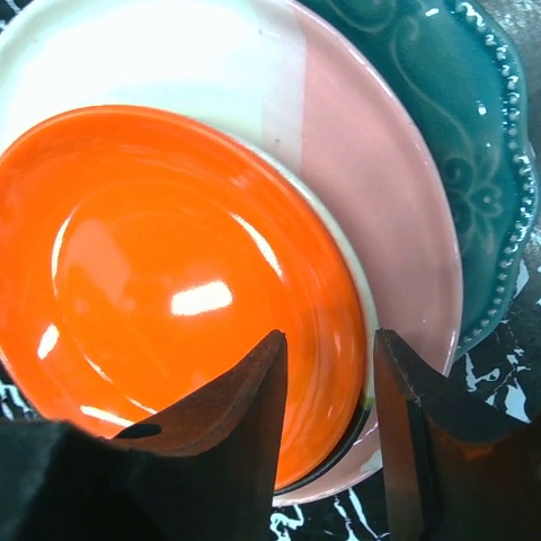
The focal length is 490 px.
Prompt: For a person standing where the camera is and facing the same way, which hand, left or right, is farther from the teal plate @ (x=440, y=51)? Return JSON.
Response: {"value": "left"}

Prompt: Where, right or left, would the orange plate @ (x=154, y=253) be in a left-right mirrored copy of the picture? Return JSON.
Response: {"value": "right"}

